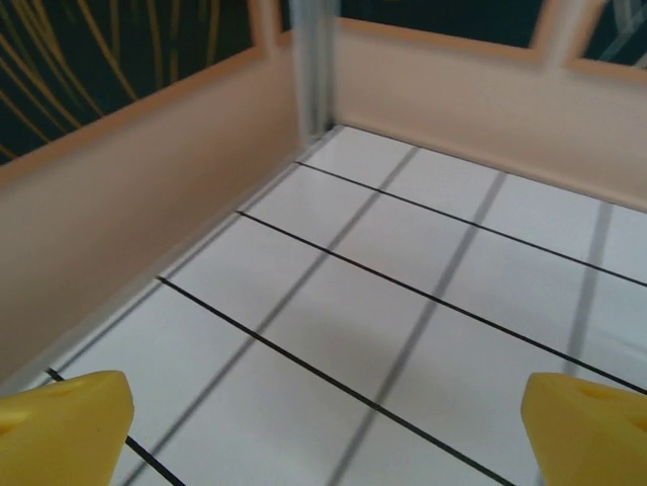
If I'm looking through this camera, how far away is the point at x=207, y=404? I need it in centimeters.
Answer:
25.8
For this image, determine the depth of the point at x=190, y=181. I need it in centimeters.
Answer:
40.2
Estimate depth: the point at x=406, y=416. I need it in centimeters.
Answer:
24.9
So which is further, the point at x=159, y=340 or the point at x=539, y=431?
Answer:
point at x=159, y=340
What is the distance between the camera and the point at x=413, y=168? I need it in centimeters.
Answer:
43.8
